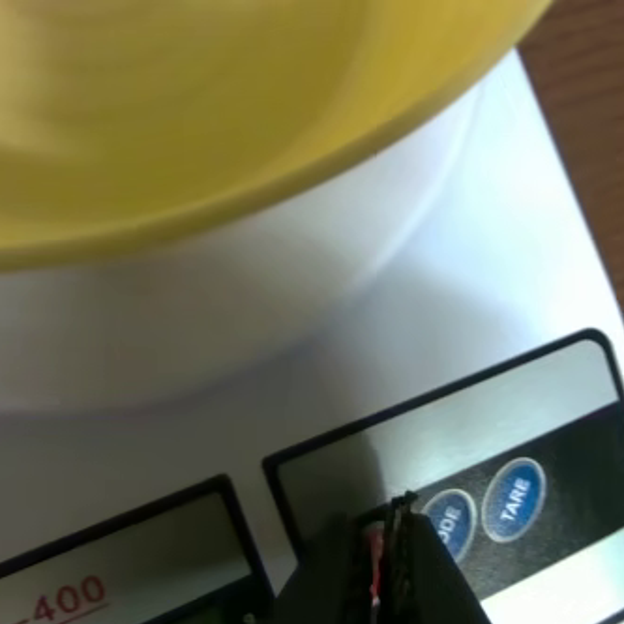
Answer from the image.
Need the blue TARE button near column 516, row 493's length. Answer in millimeters. 16 millimeters
Guess how far the blue TARE button near column 516, row 493 is from the lens. Answer in millimeters. 110 millimeters
